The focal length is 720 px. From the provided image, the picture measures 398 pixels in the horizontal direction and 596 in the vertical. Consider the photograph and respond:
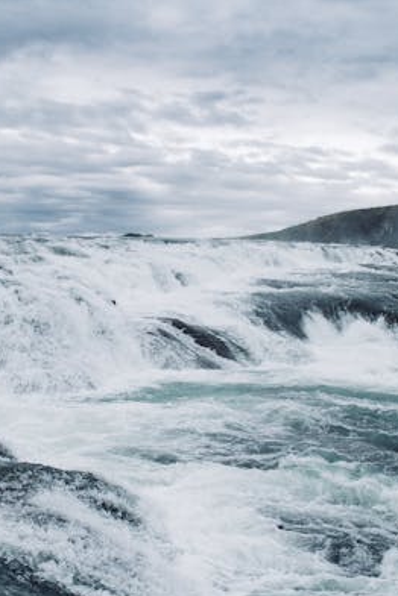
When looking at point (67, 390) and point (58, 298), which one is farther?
point (58, 298)

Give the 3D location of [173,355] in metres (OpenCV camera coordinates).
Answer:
(-0.62, 1.43, 17.66)

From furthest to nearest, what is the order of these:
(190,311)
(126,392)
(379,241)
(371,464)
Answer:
(379,241) > (190,311) > (126,392) > (371,464)

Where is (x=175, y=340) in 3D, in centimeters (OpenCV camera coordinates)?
(-60, 109, 1816)

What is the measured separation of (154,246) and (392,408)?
2030 cm

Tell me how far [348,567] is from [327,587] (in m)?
0.47

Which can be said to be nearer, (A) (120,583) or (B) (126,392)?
(A) (120,583)

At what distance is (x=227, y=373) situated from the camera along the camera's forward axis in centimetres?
1697

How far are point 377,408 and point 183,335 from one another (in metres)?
6.19

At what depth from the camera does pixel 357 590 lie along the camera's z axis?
682 centimetres

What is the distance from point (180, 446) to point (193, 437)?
1.79 feet

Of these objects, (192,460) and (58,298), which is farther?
(58,298)

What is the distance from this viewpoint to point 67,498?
770 cm

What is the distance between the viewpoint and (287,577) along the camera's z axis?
705 cm

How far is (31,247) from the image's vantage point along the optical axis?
89.0 feet

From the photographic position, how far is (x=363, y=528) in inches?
320

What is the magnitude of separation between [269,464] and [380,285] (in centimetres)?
1891

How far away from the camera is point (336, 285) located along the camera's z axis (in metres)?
27.1

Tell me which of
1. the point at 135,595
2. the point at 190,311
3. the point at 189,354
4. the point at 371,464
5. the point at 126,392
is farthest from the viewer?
the point at 190,311

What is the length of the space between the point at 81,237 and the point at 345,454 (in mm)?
31993

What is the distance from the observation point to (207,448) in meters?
11.0

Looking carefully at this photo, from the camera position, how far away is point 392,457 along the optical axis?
10520mm

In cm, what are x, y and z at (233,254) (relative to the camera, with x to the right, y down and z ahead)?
(158, -203, 3324)
